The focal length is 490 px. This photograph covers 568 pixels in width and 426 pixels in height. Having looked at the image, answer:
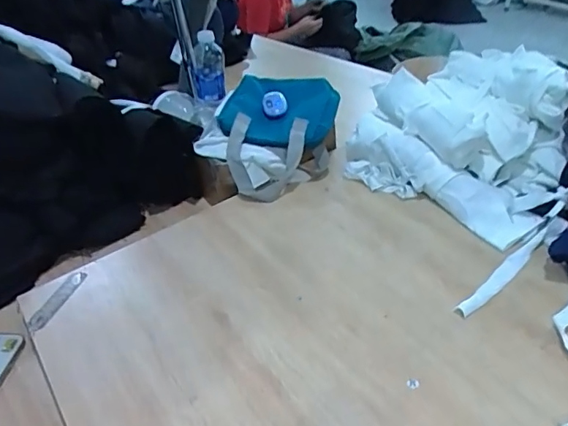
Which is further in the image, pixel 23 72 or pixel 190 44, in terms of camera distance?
pixel 190 44

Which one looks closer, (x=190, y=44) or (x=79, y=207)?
(x=79, y=207)

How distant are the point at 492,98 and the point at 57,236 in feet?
2.312

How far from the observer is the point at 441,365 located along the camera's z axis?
521 mm

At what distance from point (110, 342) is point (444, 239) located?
0.450m

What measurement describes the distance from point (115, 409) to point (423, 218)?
47.4 cm

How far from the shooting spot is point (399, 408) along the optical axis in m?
0.486

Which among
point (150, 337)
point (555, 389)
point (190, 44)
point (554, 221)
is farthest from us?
point (190, 44)

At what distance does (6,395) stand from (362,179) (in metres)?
0.564

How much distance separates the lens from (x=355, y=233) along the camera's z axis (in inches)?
27.74

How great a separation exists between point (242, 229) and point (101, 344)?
0.245 m

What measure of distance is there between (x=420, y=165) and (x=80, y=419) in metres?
0.554

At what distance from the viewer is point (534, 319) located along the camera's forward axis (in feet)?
1.818

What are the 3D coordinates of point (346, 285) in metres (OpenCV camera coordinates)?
(0.079, 0.090, 0.612)

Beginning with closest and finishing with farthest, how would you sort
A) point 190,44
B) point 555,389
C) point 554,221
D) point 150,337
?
point 555,389 < point 150,337 < point 554,221 < point 190,44

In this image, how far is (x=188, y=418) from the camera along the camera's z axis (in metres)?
0.493

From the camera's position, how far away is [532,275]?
0.608 m

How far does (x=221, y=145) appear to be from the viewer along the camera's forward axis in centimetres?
80.3

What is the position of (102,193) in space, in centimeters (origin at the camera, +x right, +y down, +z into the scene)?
(-29.7, -3.3, 80.6)

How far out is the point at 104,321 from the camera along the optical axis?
1.952 ft

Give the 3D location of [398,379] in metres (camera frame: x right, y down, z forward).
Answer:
(0.120, 0.174, 0.511)

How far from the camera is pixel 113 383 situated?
522 mm
